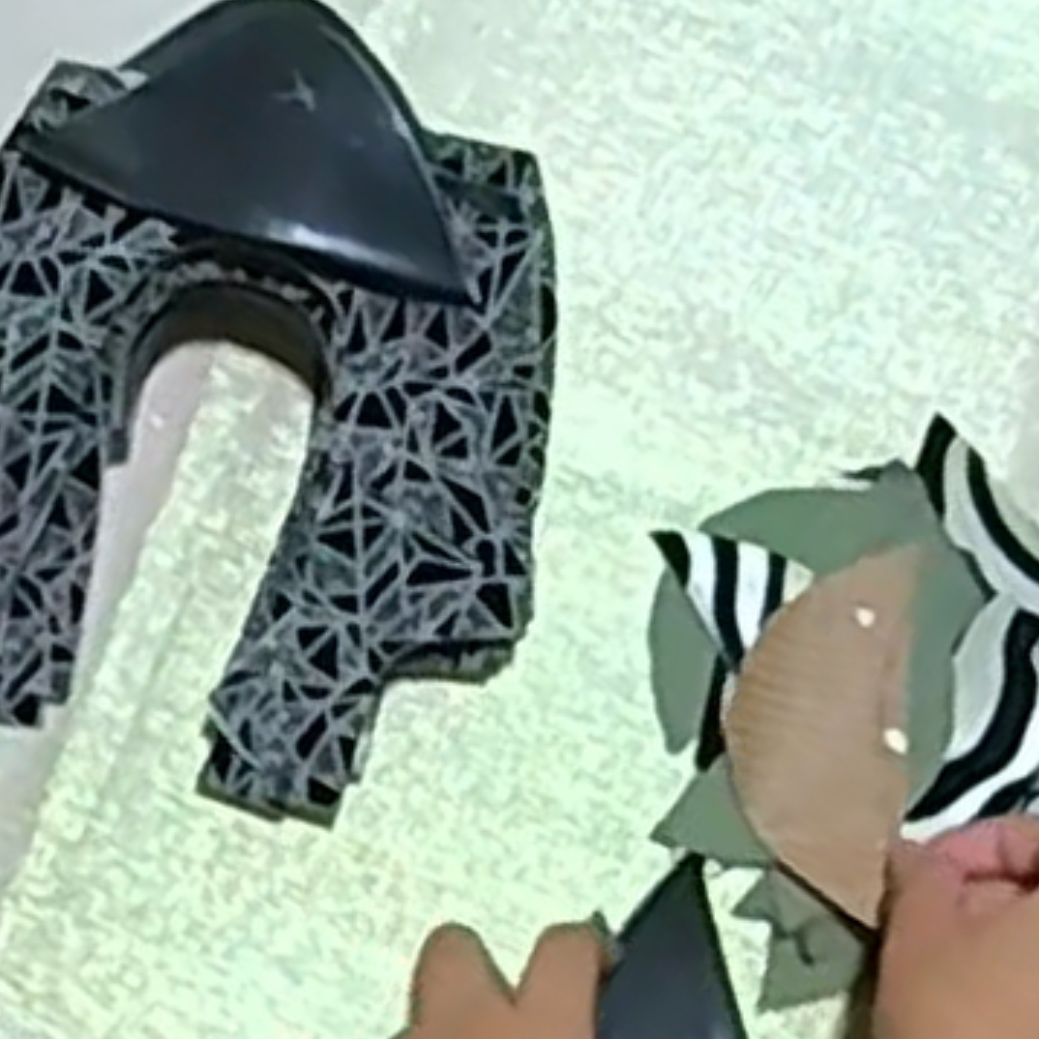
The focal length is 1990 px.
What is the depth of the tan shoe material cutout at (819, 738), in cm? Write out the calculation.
Endpoints: (882, 551), (865, 929)
Physical size: about 11.1 cm
Size in the image = sqrt((882 - 865)^2 + (929 - 551)^2) = 378 px
Distance from the camera = focal length * physical size / size in the image = 1990 * 11.1 / 378 = 58.4 cm
